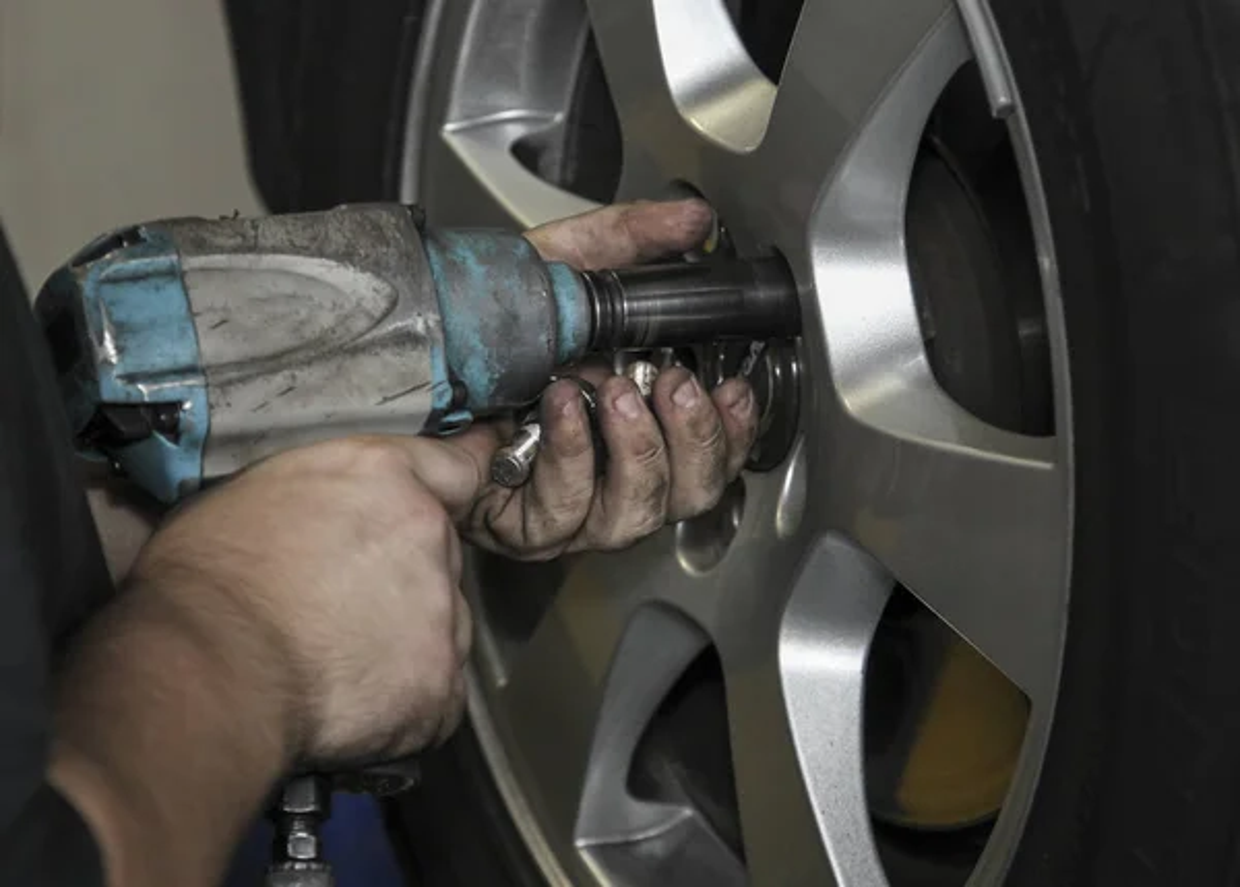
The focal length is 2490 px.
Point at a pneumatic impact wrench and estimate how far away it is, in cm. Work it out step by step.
Location: (346, 348)
Opposite edges: (60, 385), (792, 280)
Apparent size = √((792 - 60)² + (385 - 280)²) = 739 px
True size ≈ 24.0 cm
Depth = focal length × true size / apparent size = 2490 × 24.0 / 739 = 80.9 cm
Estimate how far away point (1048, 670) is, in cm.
76.2
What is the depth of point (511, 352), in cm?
83.4
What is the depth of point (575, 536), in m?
0.913
